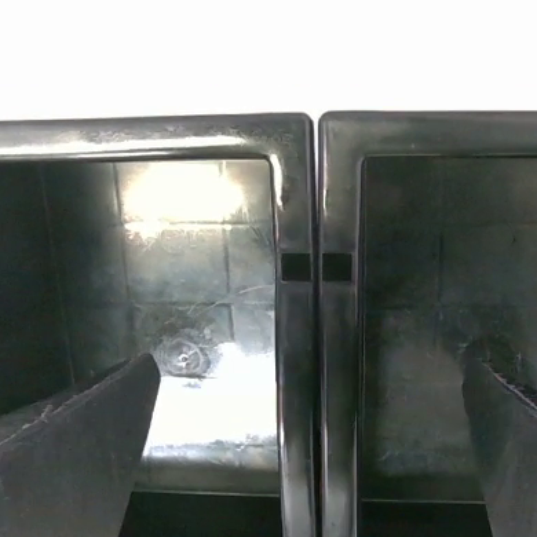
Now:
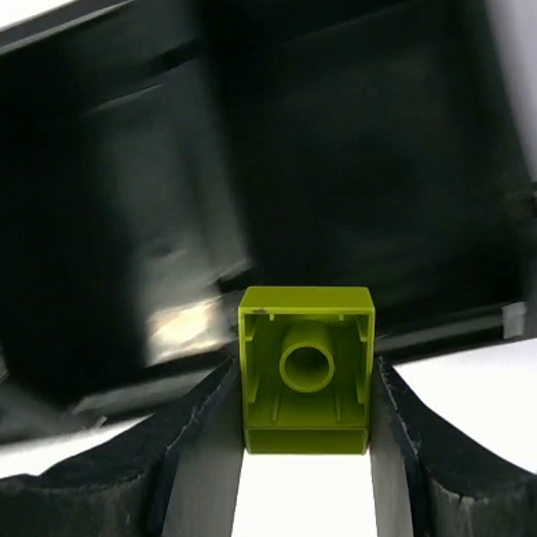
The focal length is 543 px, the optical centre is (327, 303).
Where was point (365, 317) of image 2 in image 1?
moved
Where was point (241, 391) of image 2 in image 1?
on the gripper
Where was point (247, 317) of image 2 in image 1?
moved
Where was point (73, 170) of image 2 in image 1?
[403, 229]
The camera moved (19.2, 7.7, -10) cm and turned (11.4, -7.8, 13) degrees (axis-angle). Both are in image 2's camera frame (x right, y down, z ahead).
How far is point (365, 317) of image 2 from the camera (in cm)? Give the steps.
Match in image 1: it moved, so can't triangulate
Depth ~ 14.1 cm
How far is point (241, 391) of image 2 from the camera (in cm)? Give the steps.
Match in image 1: it moves with the camera, so can't triangulate
Depth ~ 13.6 cm
